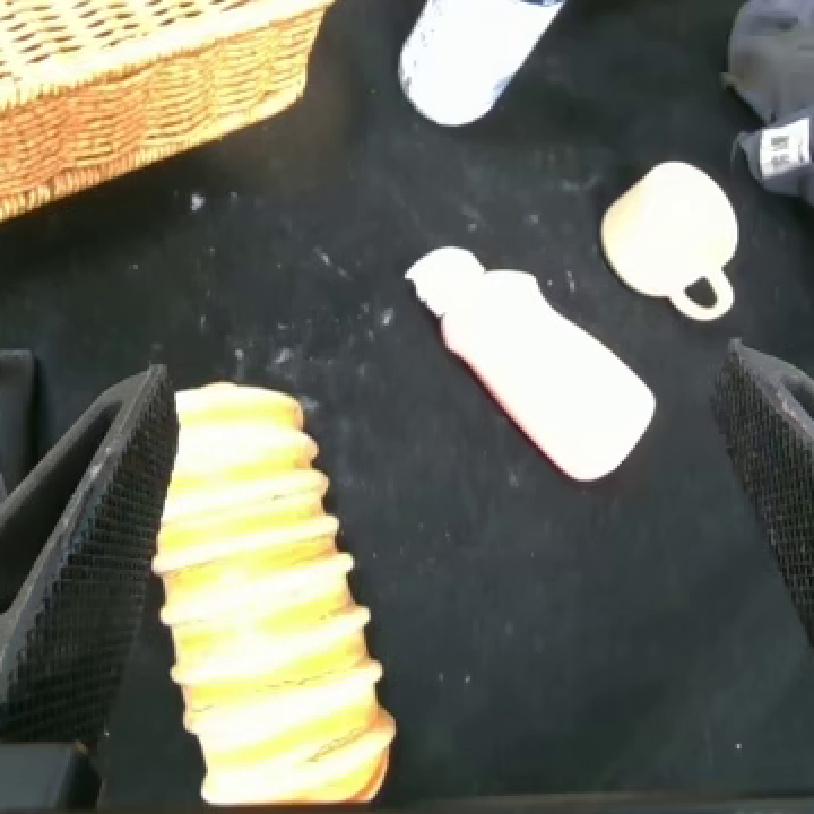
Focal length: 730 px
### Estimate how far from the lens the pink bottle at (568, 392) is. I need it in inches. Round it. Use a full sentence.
From the lens, the pink bottle at (568, 392) is about 12 in away.

